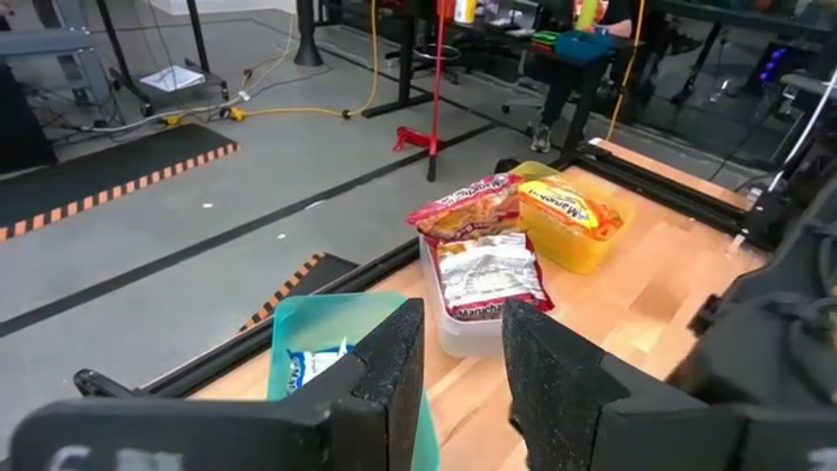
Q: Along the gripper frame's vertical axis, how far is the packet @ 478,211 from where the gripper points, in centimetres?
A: Down: 7.7 cm.
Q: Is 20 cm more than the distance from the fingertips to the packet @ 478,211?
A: No.
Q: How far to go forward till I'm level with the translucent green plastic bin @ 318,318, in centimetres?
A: Approx. 28.0 cm.
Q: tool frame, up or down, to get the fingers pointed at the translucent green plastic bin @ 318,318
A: Down.
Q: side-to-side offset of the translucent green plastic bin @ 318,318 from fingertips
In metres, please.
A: Left: 0.117 m.
